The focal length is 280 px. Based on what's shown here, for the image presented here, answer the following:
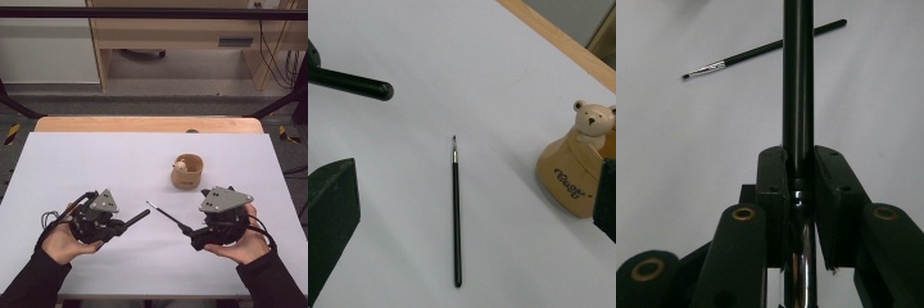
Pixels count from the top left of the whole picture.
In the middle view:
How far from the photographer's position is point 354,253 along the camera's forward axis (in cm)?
21.4

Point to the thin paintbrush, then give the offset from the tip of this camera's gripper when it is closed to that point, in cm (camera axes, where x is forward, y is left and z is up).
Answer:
(456,212), offset (13.7, 1.0, -4.6)

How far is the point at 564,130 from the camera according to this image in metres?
0.35

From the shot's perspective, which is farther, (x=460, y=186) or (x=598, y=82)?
(x=598, y=82)

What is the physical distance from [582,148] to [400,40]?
28.0cm

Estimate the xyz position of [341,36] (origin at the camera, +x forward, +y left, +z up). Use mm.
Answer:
(357, 157, 154)

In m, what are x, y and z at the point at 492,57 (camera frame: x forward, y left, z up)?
(0.405, -0.043, 0.140)

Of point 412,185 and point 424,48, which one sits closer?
point 412,185

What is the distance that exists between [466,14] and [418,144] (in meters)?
0.28

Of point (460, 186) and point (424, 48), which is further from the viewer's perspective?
point (424, 48)

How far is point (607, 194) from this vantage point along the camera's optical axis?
0.09 metres

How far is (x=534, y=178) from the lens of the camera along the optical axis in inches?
11.64

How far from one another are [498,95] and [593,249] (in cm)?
20.4

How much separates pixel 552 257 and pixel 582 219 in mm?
55

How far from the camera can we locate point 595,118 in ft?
0.71

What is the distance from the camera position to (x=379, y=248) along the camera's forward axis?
220 millimetres

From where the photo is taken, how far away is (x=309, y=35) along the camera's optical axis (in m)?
0.35

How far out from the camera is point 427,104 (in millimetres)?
322
